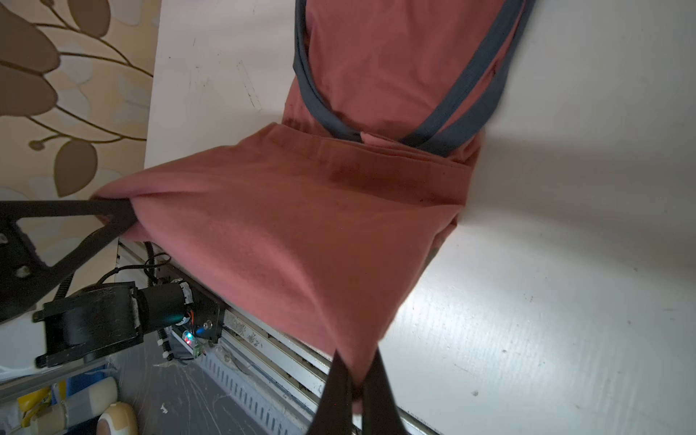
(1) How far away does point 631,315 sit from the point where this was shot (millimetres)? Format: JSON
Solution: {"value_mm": 159}
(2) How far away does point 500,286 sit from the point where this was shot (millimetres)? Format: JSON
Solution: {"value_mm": 194}
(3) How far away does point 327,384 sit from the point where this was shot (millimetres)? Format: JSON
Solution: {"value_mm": 71}
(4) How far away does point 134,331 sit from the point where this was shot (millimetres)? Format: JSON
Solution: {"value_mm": 337}
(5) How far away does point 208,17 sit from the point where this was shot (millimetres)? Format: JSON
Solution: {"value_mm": 404}
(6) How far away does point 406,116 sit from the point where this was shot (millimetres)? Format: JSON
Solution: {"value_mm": 228}
